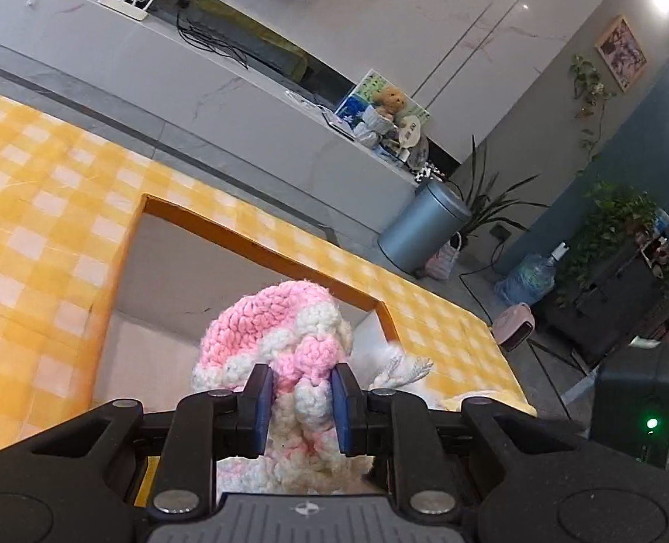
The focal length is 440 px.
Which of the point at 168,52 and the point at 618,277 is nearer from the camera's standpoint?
the point at 168,52

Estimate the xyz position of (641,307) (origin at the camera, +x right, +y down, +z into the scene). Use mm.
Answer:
(2716, 314, 3151)

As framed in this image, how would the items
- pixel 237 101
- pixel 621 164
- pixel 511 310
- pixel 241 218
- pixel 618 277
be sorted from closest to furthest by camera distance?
pixel 241 218 < pixel 237 101 < pixel 511 310 < pixel 621 164 < pixel 618 277

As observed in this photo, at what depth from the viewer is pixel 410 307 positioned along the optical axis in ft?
2.312

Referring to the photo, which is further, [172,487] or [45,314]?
[45,314]

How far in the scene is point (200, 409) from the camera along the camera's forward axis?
0.093m

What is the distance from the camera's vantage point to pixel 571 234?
109.02 inches

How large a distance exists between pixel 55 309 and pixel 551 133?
103.31 inches

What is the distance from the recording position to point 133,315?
1.066ft

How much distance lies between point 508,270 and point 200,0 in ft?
8.229

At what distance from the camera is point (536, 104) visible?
2.135 meters

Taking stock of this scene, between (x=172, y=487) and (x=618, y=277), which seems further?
(x=618, y=277)

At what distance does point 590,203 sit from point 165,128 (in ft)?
8.671

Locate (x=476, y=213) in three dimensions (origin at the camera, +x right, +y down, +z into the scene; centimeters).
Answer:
(77.6, -31.4, 229.3)

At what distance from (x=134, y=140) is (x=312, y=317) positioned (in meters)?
1.420

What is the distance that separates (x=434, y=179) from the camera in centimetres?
192.7

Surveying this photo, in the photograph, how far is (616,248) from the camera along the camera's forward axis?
8.581ft

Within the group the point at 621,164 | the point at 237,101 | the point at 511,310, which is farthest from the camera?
the point at 621,164

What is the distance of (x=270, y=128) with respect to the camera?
1.694 m

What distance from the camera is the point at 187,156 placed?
148.3 centimetres

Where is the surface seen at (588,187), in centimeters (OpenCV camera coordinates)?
(168.7, -54.8, 251.6)

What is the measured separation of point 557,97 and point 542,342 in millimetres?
1633

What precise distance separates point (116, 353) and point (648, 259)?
12.087 feet
